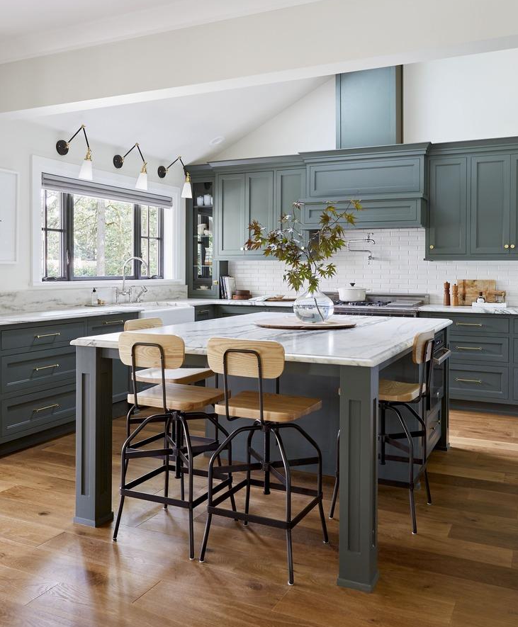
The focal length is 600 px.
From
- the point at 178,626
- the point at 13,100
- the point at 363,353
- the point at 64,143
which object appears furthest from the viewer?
the point at 64,143

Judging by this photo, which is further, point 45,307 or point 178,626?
point 45,307

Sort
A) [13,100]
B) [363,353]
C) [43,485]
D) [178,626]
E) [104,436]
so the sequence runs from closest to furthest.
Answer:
[178,626] < [363,353] < [104,436] < [43,485] < [13,100]

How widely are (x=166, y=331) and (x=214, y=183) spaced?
4.13 metres

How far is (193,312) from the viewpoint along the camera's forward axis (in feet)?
20.8

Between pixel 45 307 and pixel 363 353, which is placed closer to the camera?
pixel 363 353

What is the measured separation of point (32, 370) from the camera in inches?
173

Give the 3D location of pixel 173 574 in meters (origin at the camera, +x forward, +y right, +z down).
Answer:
(2.56, -0.37, 1.11)

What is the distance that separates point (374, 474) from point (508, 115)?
4744mm

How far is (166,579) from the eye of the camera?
2.51 metres

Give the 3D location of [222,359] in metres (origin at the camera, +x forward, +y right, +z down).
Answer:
(2.66, -0.16, 0.20)

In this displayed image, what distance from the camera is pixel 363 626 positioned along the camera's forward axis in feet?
7.21

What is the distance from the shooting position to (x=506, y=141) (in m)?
5.66

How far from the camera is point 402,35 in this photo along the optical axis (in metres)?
3.35

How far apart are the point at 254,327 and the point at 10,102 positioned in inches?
103

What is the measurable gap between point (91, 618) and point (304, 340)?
1553mm

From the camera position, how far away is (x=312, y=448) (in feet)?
12.1

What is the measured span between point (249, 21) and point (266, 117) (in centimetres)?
331

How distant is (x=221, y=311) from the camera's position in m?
6.92

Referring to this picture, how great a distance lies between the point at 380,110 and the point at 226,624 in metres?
5.31

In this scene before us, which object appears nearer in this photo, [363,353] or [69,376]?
[363,353]

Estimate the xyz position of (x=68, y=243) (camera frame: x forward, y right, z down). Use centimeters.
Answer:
(558, -178, -66)

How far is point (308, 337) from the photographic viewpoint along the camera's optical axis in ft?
10.5
